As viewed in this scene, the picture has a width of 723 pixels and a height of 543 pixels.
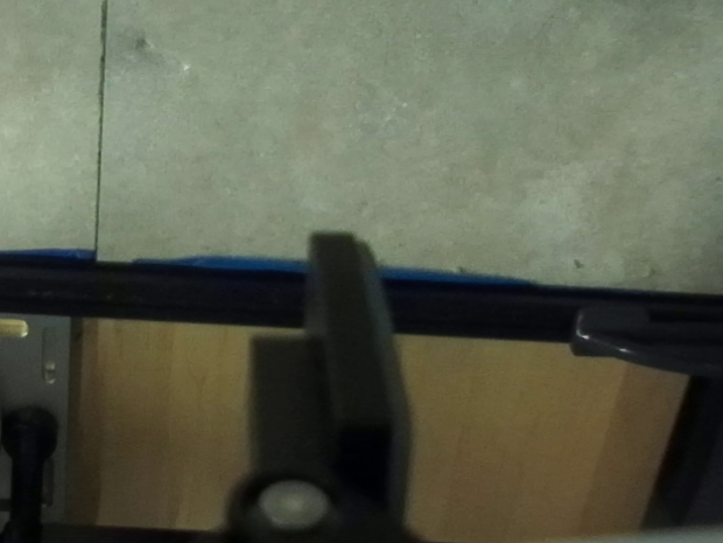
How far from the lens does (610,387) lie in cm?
61.3

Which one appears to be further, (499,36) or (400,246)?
(400,246)

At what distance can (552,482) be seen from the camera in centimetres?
64.2

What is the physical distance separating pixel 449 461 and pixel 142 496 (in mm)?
152

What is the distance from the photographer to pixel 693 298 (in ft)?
1.927

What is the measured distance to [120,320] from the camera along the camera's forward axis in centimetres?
56.0

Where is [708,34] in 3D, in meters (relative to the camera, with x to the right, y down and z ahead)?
(0.137, -0.096, 0.524)

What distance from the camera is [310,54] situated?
0.505 metres

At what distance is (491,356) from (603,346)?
55 mm

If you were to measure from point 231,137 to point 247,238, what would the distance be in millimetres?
49

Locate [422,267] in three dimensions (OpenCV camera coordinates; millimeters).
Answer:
(26, -2, 564)

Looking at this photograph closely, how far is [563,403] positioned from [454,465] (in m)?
0.062

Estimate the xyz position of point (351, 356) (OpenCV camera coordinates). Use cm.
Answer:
(-0.1, 0.8, 12.3)

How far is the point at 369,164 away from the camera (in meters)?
0.534

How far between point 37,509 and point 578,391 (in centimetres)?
26.3

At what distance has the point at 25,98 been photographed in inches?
19.61

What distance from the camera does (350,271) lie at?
0.451ft

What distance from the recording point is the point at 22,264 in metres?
0.535

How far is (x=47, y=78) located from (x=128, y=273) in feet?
0.312
